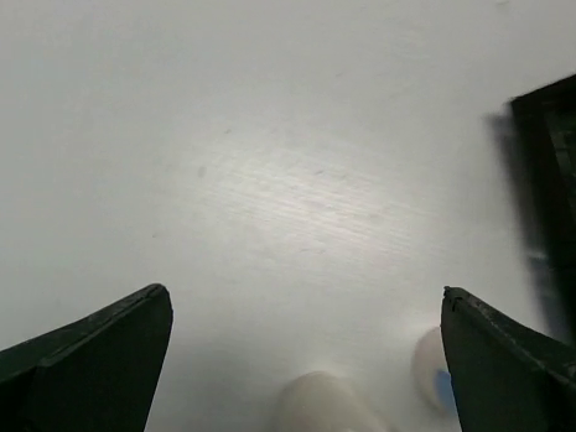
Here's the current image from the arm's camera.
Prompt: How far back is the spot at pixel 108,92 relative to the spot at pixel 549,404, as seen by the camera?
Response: 263 millimetres.

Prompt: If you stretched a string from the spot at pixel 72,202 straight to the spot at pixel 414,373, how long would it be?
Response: 256 millimetres.

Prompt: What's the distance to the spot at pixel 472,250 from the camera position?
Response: 343 millimetres.

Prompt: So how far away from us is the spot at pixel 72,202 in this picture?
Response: 327 millimetres.

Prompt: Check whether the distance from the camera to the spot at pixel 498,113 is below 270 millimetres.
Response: No.

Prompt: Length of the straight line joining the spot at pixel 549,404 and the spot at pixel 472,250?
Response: 285 millimetres.

